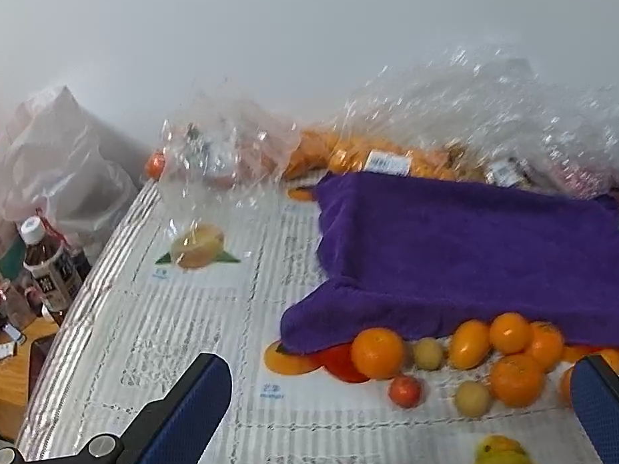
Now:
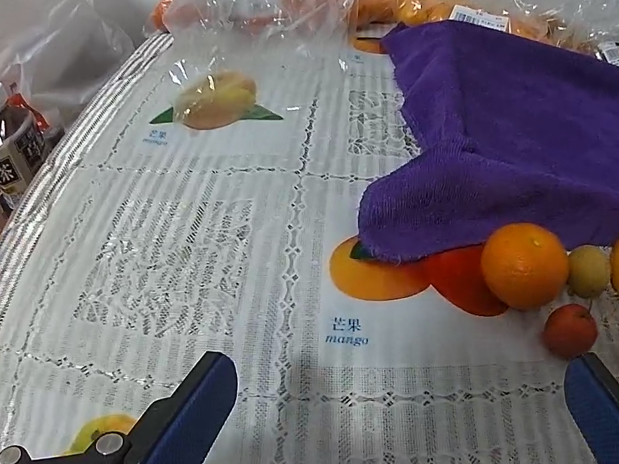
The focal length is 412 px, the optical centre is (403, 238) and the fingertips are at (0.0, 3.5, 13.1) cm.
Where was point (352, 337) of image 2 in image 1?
[274, 394]
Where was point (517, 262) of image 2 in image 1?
[368, 352]
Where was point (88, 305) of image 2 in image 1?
[128, 377]
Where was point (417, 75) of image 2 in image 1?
[330, 223]
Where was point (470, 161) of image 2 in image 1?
[342, 293]
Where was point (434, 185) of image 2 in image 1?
[321, 309]
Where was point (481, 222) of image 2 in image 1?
[354, 328]
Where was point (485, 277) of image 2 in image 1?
[353, 361]
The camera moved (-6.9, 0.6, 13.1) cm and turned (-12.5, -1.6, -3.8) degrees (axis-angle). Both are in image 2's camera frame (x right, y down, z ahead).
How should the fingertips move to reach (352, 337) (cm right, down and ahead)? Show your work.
Match in image 1: (274, 394)
Lens distortion: too large to triangulate
Estimated depth ≈ 15.9 cm
Right of the camera = (x − centre x) × depth ÷ focal length = (352 − 403) × 15.9 ÷ 412 = -2.0 cm
Down from the camera = (y − centre y) × depth ÷ focal length = (337 − 238) × 15.9 ÷ 412 = 3.8 cm
Offset = (right, down, depth) − fingertips = (-2.0, 3.8, 15.9) − (0.0, 3.5, 13.1) = (-2.0, 0.3, 2.8) cm
If I closed now, would that point be between the fingertips? no
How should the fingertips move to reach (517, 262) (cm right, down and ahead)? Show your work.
Match in image 1: (368, 352)
Lens distortion: small
Without the rotation = (368, 352) rotated by (12.5, 1.6, 3.8) degrees = (376, 257)
Disparity in x = 376 − 517 = -141 px
Pixels from centre = 376 − 403 = -27 px
Depth = (focal length × move right − pixels from centre × move ahead) ÷ disparity = (412 × (-6.9) − (-27) × 13.1) ÷ (-141) = (-2842.8 − (-353.7)) ÷ (-141) = -2489.1 ÷ (-141) = 17.7 cm
Right of the camera = (x − centre x) × depth ÷ focal length = (517 − 403) × 17.7 ÷ 412 = 4.9 cm
Down from the camera = (y − centre y) × depth ÷ focal length = (262 − 238) × 17.7 ÷ 412 = 1.0 cm
Offset = (right, down, depth) − fingertips = (4.9, 1.0, 17.7) − (0.0, 3.5, 13.1) = (4.9, -2.5, 4.6) cm
If I closed now, would that point be between the fingertips? no
